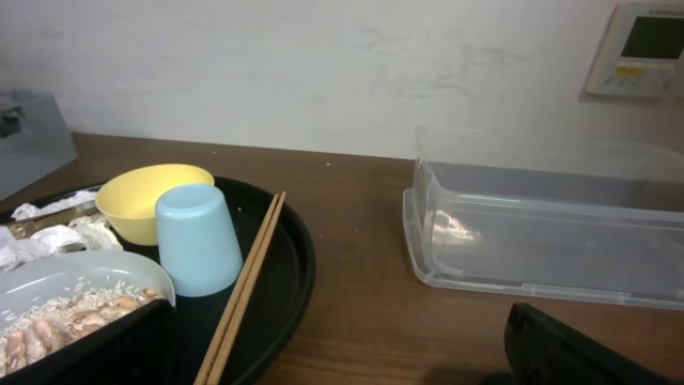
> If the blue cup were pushed directly away from the centre of the photo, which way would it move in the image, left or right? Answer in JSON.
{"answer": "left"}
> Camera's-eye view: which sideways move, left or right, would risk hitting the blue cup? Answer in JSON.
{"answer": "left"}
